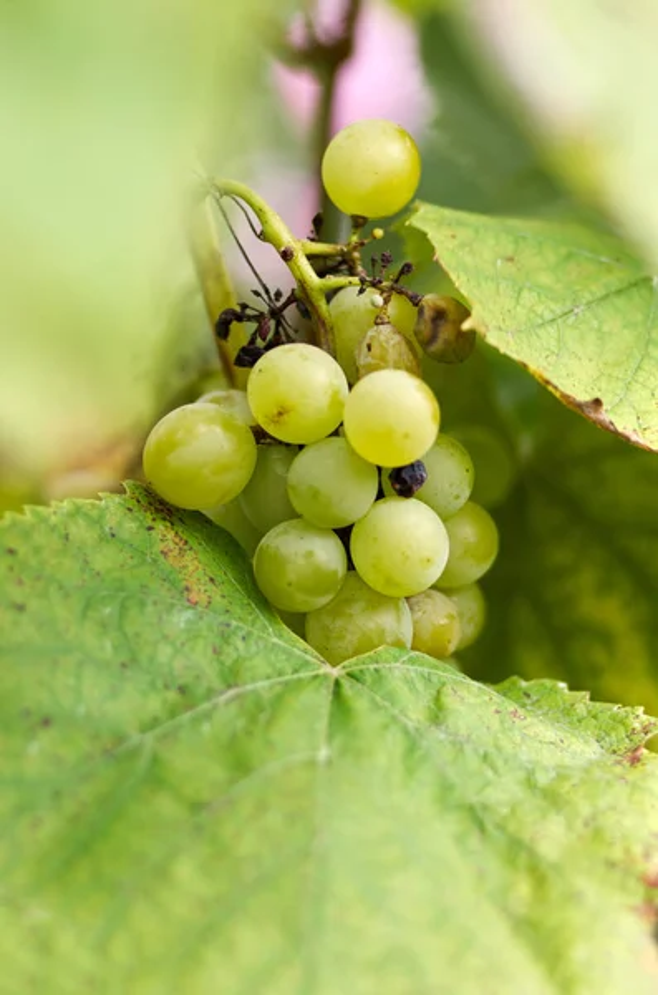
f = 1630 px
Q1. gripper aperture needed for the grape vine stem at (x=290, y=257)?
A1. About 0.4cm.

Q2. the grape cluster at (x=348, y=455) how wide
A2. About 5.1cm.

Q3. I'm curious how wide the green grape at (x=199, y=456) is.
A3. About 1.7cm.

